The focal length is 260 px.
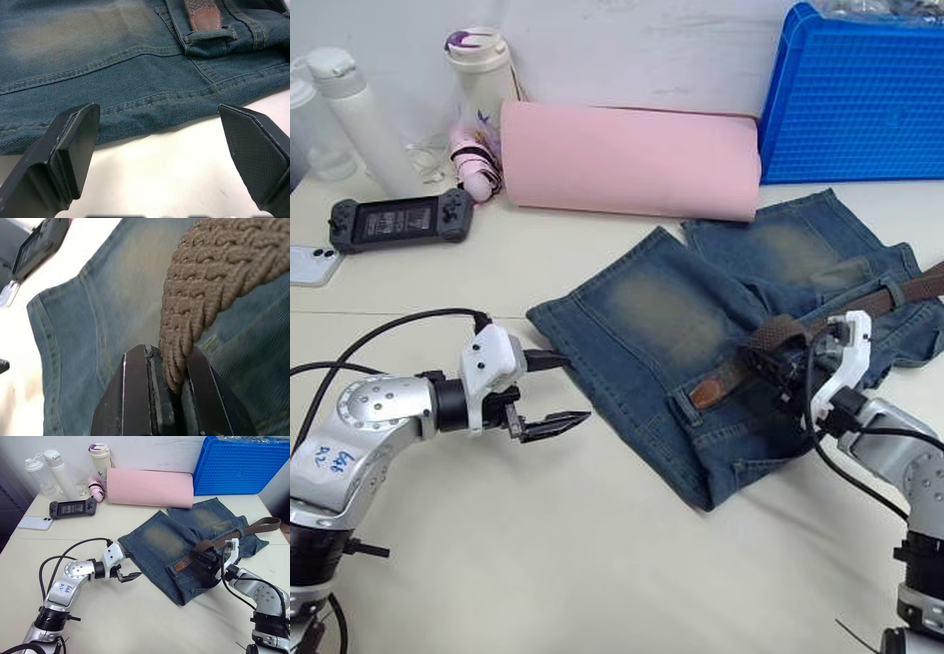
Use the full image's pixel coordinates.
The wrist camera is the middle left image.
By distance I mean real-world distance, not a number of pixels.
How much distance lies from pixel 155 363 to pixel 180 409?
0.015m

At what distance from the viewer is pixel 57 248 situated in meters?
0.552

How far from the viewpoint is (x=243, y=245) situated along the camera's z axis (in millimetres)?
62

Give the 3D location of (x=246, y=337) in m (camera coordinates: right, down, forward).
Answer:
(0.050, 0.005, 0.128)

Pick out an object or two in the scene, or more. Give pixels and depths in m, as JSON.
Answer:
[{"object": "belt", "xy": [235, 247], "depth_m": 0.063}]

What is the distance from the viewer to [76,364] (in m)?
0.271

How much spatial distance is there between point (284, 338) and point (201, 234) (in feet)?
0.227

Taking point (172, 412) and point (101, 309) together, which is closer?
point (172, 412)

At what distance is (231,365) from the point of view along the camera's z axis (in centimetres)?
13.0

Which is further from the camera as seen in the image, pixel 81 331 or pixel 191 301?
pixel 81 331

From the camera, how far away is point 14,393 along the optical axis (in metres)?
0.374

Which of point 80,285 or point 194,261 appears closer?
point 194,261

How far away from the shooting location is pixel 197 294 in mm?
66

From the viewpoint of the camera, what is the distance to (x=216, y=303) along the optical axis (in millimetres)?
62

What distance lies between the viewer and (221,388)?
0.219 feet

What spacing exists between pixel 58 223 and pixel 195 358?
0.559 metres

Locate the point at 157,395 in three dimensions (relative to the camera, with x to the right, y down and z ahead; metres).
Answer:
(0.003, 0.017, 0.064)

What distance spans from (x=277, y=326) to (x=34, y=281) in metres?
0.586
